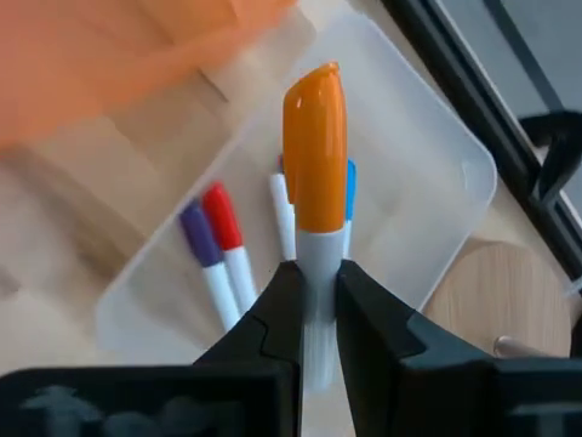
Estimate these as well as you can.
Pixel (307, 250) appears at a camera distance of 0.098 m.
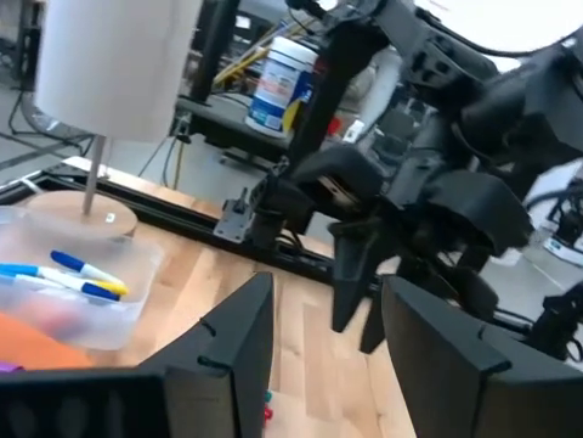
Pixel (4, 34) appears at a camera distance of 3.591 m.
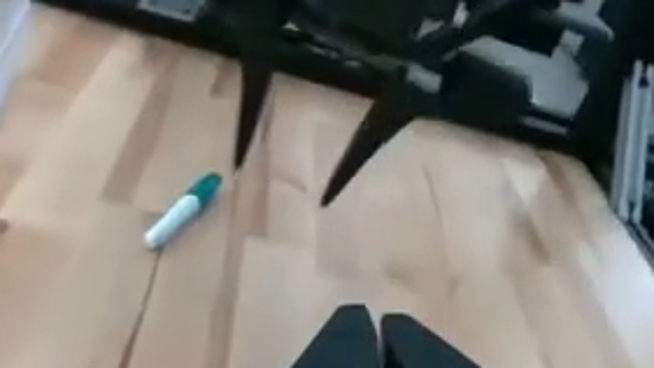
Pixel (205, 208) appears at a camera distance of 0.460 m.
